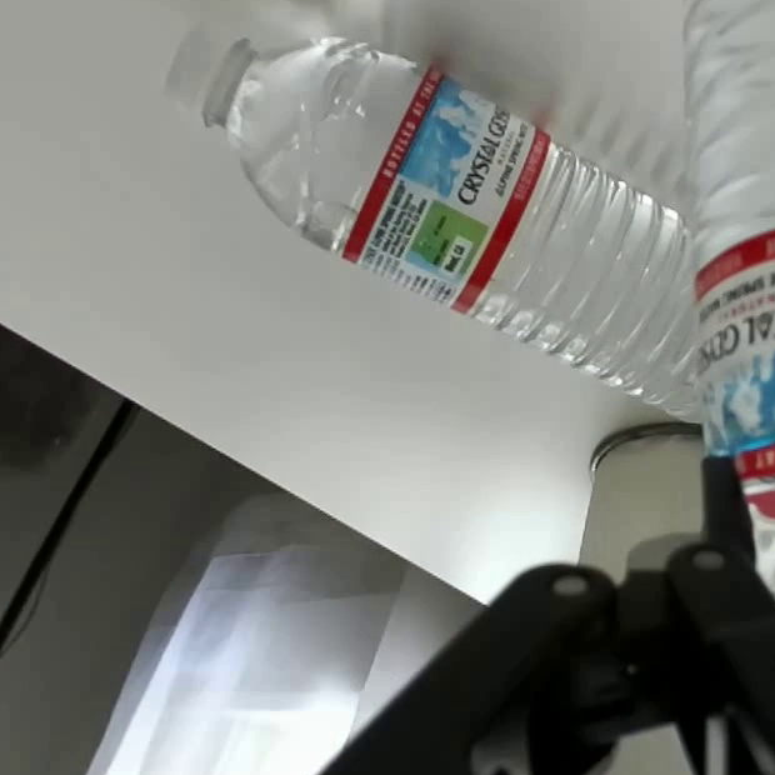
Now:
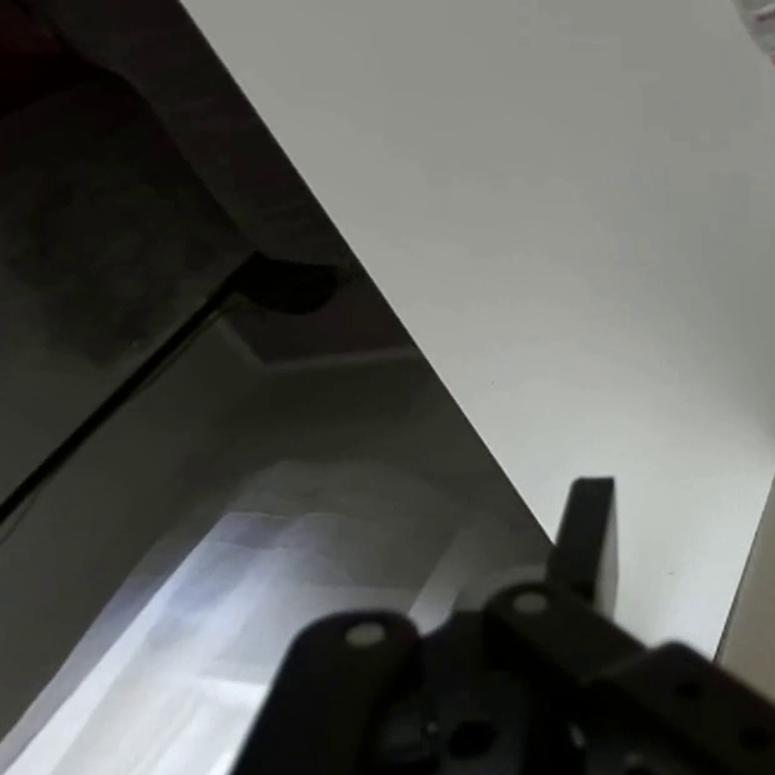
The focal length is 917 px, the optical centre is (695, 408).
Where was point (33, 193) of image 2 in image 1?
out of view
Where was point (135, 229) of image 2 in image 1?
hidden
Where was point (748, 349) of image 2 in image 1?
[526, 433]
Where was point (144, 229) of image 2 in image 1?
hidden
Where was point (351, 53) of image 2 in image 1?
[14, 252]
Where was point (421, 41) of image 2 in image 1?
[69, 234]
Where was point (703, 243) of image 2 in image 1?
[432, 357]
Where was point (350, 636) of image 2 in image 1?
on the gripper
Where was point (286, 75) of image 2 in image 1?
out of view
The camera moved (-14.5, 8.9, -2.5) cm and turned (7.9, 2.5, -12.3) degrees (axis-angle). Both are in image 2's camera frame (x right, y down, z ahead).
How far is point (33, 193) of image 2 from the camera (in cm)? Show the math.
In image 1: out of view, so can't triangulate
Depth by eye ≈ 92.9 cm
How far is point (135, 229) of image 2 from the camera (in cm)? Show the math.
In image 1: hidden, so can't triangulate
Depth by eye ≈ 98.9 cm
